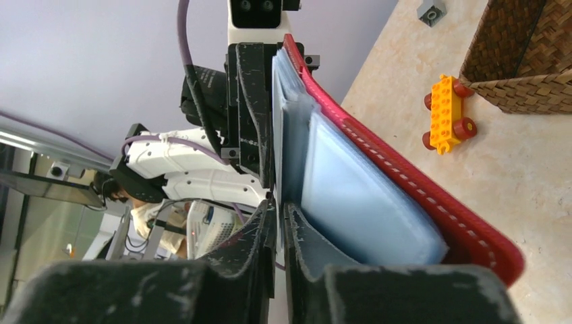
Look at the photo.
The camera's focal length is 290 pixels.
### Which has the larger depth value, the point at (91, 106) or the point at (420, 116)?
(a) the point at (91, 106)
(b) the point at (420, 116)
(a) the point at (91, 106)

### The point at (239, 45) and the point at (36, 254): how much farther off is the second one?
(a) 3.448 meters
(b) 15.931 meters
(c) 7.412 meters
(a) 3.448 meters

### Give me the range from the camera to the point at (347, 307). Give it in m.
0.031 meters

